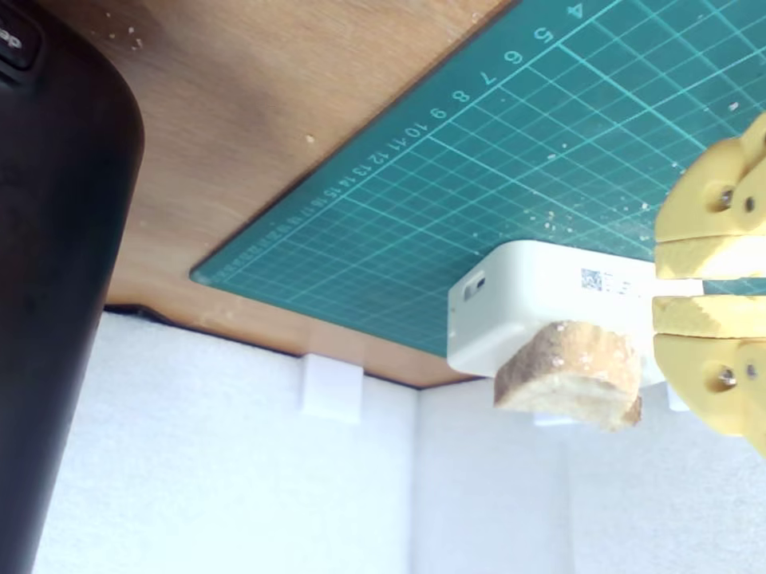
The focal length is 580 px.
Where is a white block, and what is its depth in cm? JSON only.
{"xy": [332, 377], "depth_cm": 64.5}
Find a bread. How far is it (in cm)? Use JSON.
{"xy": [570, 375], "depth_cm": 32.4}
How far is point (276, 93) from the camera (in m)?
0.268
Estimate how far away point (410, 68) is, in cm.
24.5
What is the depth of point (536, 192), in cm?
31.2
